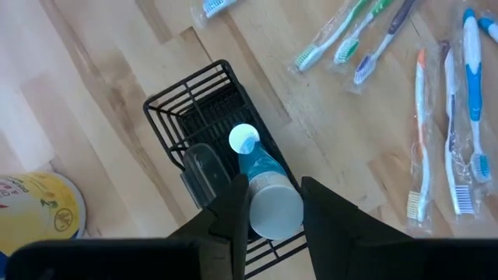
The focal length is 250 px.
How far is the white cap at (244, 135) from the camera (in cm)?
18.1
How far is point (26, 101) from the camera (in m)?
0.304
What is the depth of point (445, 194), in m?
0.269
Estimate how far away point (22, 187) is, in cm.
23.9
